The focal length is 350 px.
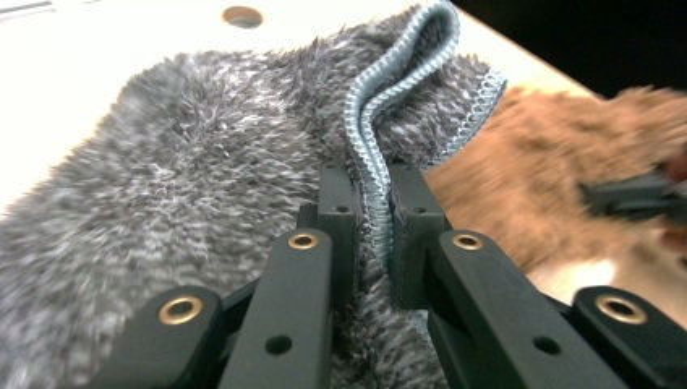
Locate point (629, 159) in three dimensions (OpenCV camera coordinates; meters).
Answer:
(0.146, -0.017, 0.176)

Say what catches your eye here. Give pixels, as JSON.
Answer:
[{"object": "brown fur", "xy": [535, 177]}]

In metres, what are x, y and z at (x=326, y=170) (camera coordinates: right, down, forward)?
(-0.005, -0.007, 0.105)

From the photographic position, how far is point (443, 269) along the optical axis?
0.235 feet

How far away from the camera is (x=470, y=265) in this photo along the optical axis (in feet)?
0.22

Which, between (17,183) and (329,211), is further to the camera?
(17,183)

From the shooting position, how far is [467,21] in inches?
17.50

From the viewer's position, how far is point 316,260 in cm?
6.9

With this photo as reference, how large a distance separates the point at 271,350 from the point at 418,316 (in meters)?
0.05

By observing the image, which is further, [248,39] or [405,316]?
[248,39]

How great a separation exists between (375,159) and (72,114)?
0.28 metres

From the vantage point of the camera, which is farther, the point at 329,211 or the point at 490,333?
the point at 329,211

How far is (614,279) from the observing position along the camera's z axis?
10.19 inches

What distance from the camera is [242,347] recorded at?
0.164 ft

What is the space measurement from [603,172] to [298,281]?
0.597 ft

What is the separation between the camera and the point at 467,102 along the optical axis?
0.11m

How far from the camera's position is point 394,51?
103 mm

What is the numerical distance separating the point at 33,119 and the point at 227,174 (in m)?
0.24
